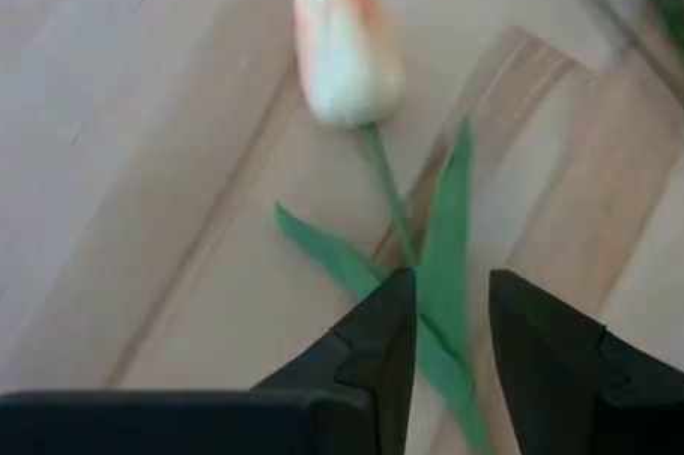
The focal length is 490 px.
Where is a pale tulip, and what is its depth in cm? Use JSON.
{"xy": [351, 63], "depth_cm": 14.1}
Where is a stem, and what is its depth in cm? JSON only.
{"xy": [378, 152], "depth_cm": 17.0}
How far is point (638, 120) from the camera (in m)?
0.184
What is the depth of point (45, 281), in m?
0.154
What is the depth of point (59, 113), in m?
0.156
